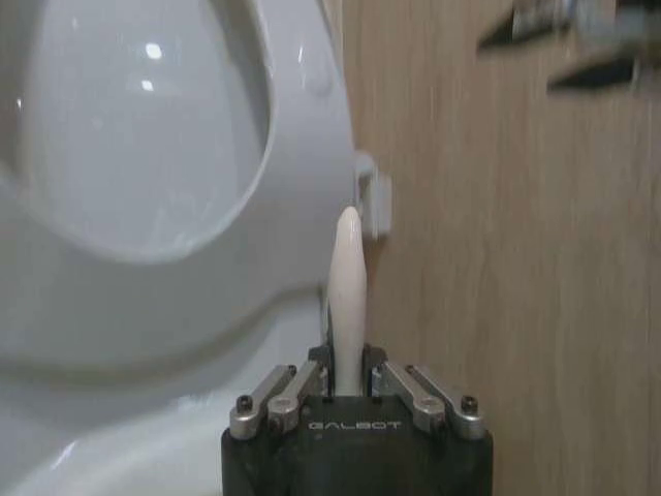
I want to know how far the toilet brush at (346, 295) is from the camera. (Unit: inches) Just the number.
7.4
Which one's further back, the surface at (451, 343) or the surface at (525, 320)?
surface at (451, 343)
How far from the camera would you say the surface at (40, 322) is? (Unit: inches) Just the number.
7.9
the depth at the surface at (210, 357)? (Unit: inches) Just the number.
10.9
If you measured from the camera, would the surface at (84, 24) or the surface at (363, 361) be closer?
surface at (363, 361)
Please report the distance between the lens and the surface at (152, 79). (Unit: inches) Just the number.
12.3
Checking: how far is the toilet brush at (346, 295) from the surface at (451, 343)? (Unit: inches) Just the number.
19.2
